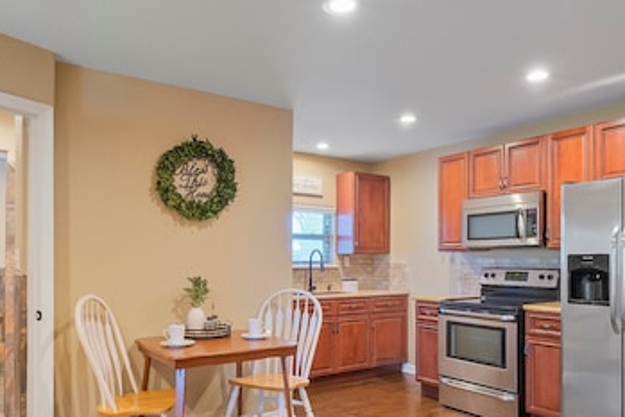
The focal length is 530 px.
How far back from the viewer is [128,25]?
2899mm

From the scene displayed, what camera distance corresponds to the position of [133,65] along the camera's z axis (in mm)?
3471

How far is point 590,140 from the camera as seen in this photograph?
393 cm

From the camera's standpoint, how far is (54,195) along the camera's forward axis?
3.31m

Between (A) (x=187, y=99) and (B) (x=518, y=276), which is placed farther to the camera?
(B) (x=518, y=276)

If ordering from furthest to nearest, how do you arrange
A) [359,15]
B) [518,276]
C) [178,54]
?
[518,276]
[178,54]
[359,15]

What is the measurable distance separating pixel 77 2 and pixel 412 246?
4195 millimetres

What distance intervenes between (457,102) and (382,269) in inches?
103

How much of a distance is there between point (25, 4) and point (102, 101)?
0.92 metres

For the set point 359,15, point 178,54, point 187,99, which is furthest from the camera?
point 187,99

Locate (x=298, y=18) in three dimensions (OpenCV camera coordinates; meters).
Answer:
(-0.06, -0.94, 2.77)

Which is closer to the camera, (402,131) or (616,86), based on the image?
(616,86)

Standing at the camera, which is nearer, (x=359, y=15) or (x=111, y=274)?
(x=359, y=15)

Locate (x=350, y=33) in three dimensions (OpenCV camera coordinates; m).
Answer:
(0.21, -0.92, 2.92)

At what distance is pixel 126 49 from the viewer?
321 cm

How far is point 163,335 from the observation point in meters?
3.56

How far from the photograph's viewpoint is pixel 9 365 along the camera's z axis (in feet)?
13.2

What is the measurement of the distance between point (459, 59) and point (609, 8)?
0.88 meters

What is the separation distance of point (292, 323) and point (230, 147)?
141 centimetres

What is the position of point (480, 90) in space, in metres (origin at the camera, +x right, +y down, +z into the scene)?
(1.21, -0.83, 3.83)

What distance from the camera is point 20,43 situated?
3.08 meters

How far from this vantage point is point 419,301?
5014 millimetres

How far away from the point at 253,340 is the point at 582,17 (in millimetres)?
2551
